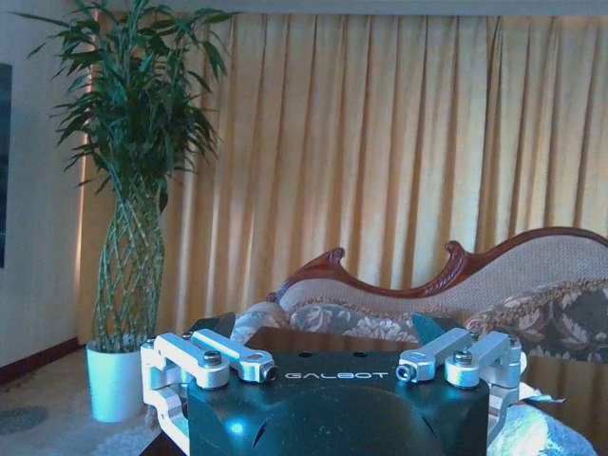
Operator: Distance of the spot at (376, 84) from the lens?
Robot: 2.37m
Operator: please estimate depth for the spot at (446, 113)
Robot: 2.31m
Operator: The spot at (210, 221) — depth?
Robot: 2.51m
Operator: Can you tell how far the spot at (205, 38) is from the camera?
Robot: 2.48m
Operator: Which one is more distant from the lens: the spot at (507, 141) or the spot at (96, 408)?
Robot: the spot at (507, 141)
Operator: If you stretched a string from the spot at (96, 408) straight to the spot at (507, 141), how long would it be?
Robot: 2.70m
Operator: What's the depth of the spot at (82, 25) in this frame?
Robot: 1.79m
